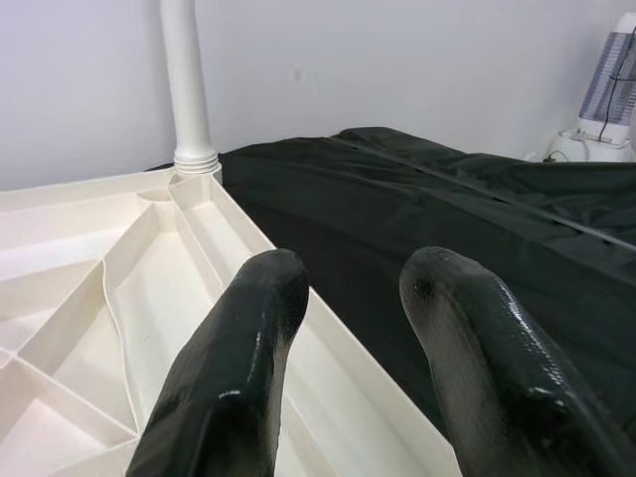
| the spot at pixel x=295, y=328 vs the spot at pixel x=193, y=25 closest | the spot at pixel x=295, y=328 |
| depth to the spot at pixel x=198, y=56 | 366 millimetres |
| the spot at pixel x=295, y=328–the spot at pixel x=412, y=195 distance | 379 millimetres |
| the spot at pixel x=412, y=195 z-depth | 442 millimetres |
| the spot at pixel x=236, y=299 depth (from camera) | 71 millimetres |
| the spot at pixel x=70, y=351 depth value | 236 millimetres |
